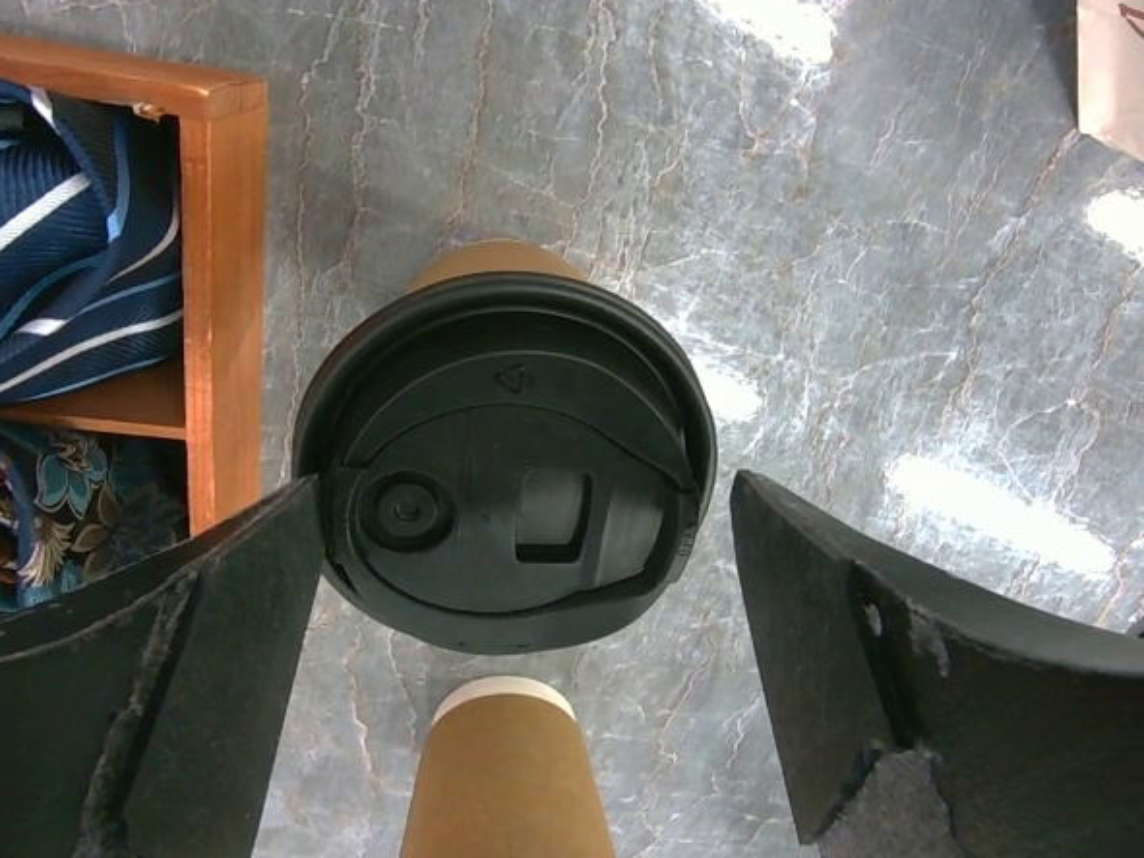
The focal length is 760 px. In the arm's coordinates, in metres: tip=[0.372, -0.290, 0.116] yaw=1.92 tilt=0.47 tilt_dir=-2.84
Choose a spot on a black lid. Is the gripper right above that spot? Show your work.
Black lid: pixel (506, 432)
Spot straight below the gripper: (527, 490)
Gap right in the picture ≈ -0.004 m
Gap up in the picture ≈ 0.014 m
Picture right, in the arm's axes = (cos(yaw), sin(yaw)) = (cos(1.92), sin(1.92)) = (-0.342, 0.940)
Picture up, in the arm's axes = (-sin(yaw), cos(yaw)) = (-0.940, -0.342)
Move = gap right × picture right + gap up × picture up = -0.004 × (-0.342, 0.940) + 0.014 × (-0.940, -0.342) = (-0.012, -0.009) m
Target = tip + move = (0.372, -0.290) + (-0.012, -0.009) = (0.360, -0.299) m
Length of the move = √((-0.012)² + (-0.009)²) = 0.015 m
Lined up (within 0.02 m)? 0.015 < 0.02, so yes
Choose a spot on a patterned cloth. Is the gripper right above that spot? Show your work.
Patterned cloth: pixel (41, 194)
Spot straight below the gripper: (527, 490)
Gap right in the picture ≈ -0.104 m
Gap up in the picture ≈ 0.053 m
Picture right, in the arm's axes = (cos(yaw), sin(yaw)) = (cos(1.92), sin(1.92)) = (-0.342, 0.940)
Picture up, in the arm's axes = (-sin(yaw), cos(yaw)) = (-0.940, -0.342)
Move = gap right × picture right + gap up × picture up = -0.104 × (-0.342, 0.940) + 0.053 × (-0.940, -0.342) = (-0.014, -0.116) m
Target = tip + move = (0.372, -0.290) + (-0.014, -0.116) = (0.358, -0.406) m
Length of the move = √((-0.014)² + (-0.116)²) = 0.117 m
Lined up (within 0.02 m)? 0.117 ≥ 0.02, so no
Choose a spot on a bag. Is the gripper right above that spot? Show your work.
Bag: pixel (1112, 59)
Spot straight below the gripper: (527, 490)
Gap right in the picture ≈ 0.173 m
Gap up in the picture ≈ 0.080 m
Picture right, in the arm's axes = (cos(yaw), sin(yaw)) = (cos(1.92), sin(1.92)) = (-0.342, 0.940)
Picture up, in the arm's axes = (-sin(yaw), cos(yaw)) = (-0.940, -0.342)
Move = gap right × picture right + gap up × picture up = 0.173 × (-0.342, 0.940) + 0.080 × (-0.940, -0.342) = (-0.134, 0.135) m
Target = tip + move = (0.372, -0.290) + (-0.134, 0.135) = (0.238, -0.155) m
Length of the move = √((-0.134)² + 0.135²) = 0.190 m
Lined up (within 0.02 m)? 0.190 ≥ 0.02, so no
